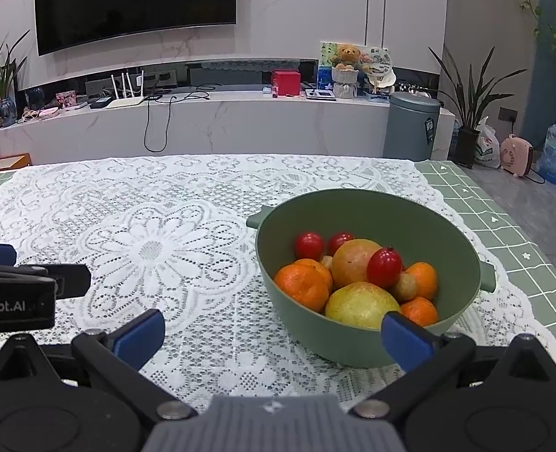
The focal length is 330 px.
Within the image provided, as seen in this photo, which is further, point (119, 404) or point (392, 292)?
point (392, 292)

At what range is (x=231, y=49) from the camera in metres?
1.635

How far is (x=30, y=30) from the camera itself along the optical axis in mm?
1383

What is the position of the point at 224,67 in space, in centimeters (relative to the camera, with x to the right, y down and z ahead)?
(-29.8, -89.6, 173.4)

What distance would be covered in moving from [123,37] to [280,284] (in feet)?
6.194

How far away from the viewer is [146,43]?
156.8cm

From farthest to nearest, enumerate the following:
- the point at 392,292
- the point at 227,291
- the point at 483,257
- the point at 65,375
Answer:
the point at 483,257, the point at 227,291, the point at 392,292, the point at 65,375

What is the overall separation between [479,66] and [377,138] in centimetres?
90.9

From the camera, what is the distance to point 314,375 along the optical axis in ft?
0.839

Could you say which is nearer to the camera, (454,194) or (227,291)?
(227,291)

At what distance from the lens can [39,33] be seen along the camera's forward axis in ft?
4.467

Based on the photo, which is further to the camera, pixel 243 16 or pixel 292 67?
pixel 292 67

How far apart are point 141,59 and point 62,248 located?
164.3 centimetres

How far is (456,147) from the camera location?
1.743 meters

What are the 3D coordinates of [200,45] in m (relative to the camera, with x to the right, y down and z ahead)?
(-0.415, -0.984, 1.608)

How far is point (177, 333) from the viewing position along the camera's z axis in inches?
11.35

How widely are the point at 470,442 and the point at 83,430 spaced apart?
0.221 feet

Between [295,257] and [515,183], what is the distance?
75.28 inches

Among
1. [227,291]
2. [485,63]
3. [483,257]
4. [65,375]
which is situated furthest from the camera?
[485,63]

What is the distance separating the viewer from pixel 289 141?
167.4cm

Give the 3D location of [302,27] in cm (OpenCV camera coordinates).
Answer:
(13.2, -106.5, 158.2)

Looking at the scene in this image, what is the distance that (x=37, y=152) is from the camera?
161.1cm

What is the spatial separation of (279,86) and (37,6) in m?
1.570
